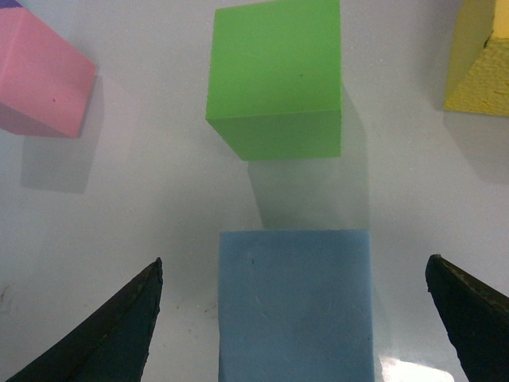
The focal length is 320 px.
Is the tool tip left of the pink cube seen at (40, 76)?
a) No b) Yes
a
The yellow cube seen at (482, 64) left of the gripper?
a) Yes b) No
b
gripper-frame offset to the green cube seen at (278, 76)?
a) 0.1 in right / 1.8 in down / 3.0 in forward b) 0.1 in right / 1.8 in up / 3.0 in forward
b
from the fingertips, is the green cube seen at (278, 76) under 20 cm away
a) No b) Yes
b
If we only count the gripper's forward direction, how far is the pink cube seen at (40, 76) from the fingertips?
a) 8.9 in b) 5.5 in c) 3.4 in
b
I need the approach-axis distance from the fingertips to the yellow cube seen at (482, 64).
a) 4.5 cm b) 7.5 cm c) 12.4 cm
b
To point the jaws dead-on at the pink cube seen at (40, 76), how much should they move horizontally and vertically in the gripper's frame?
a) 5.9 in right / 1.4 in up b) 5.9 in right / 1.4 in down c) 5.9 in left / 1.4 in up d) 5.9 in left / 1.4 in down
c
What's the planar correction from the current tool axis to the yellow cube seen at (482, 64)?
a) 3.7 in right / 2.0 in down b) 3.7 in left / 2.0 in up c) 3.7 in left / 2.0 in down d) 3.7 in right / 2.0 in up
d
